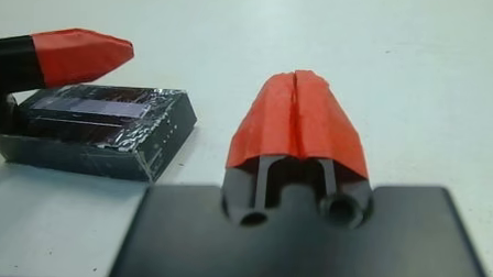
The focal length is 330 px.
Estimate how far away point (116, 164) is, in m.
0.179
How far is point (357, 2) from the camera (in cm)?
38.5
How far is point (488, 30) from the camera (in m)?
0.308
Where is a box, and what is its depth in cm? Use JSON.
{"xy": [96, 146], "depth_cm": 17.5}
